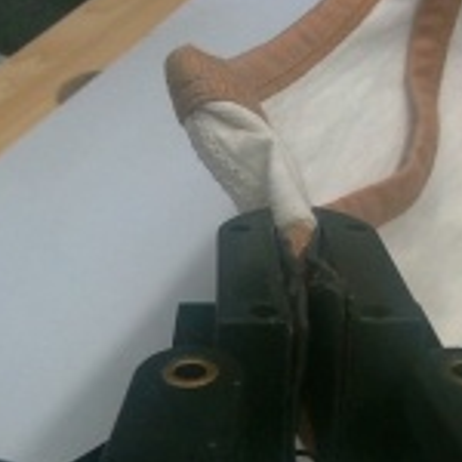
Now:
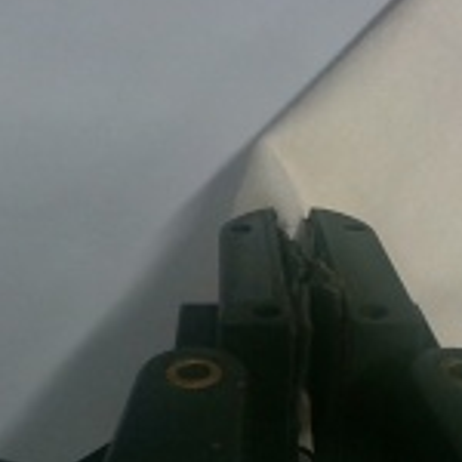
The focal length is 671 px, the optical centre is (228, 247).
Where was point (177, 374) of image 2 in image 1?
on the gripper
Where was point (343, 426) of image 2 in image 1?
on the gripper
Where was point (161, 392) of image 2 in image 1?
on the gripper
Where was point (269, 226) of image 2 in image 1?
on the gripper
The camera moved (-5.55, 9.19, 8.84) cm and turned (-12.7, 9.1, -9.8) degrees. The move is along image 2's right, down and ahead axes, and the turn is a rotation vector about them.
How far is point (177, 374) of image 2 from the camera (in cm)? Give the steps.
In image 1: it moves with the camera, so can't triangulate
Estimated depth ≈ 7.4 cm
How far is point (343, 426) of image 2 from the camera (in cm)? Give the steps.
In image 1: it moves with the camera, so can't triangulate
Estimated depth ≈ 7.9 cm
